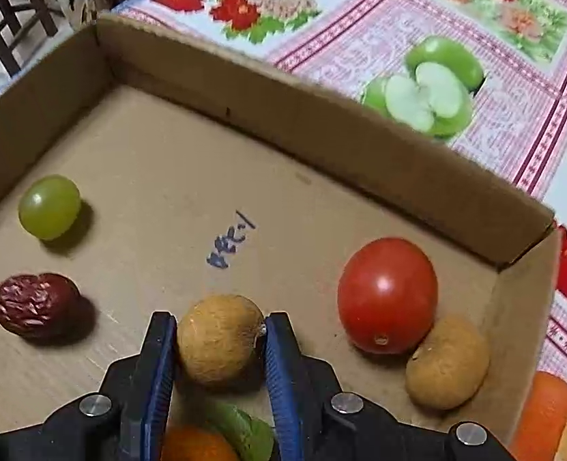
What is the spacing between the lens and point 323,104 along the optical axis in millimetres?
136

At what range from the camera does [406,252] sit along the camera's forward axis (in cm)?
11.6

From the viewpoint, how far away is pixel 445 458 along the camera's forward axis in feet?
0.234

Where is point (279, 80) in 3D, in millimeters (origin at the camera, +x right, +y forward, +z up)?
(0, 137, 51)

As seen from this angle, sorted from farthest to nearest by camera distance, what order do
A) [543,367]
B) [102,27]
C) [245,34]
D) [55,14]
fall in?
[55,14] → [245,34] → [102,27] → [543,367]

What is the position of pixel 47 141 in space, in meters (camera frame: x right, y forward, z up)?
(-0.105, 0.164, 0.040)

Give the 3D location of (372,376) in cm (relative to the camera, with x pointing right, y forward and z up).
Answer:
(3.0, 12.7, -4.6)

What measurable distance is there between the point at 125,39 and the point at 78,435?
0.155m

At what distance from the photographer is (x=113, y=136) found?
16.8 centimetres

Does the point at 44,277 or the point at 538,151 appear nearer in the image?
the point at 44,277

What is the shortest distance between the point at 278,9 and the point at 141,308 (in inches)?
7.03

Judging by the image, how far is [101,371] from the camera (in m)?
0.122

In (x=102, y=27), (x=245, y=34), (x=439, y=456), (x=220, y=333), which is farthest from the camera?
(x=245, y=34)

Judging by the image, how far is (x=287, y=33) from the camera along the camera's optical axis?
206 millimetres

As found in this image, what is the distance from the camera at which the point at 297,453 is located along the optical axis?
7.3 cm

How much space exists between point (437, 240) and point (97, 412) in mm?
126

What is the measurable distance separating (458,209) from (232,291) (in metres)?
0.082

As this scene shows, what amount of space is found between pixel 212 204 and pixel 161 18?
134 mm

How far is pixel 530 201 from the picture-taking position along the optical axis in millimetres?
118

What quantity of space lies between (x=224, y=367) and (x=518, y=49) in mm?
232

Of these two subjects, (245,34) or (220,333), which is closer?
(220,333)

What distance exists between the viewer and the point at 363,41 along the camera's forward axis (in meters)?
0.203

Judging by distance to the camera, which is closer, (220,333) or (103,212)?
(220,333)
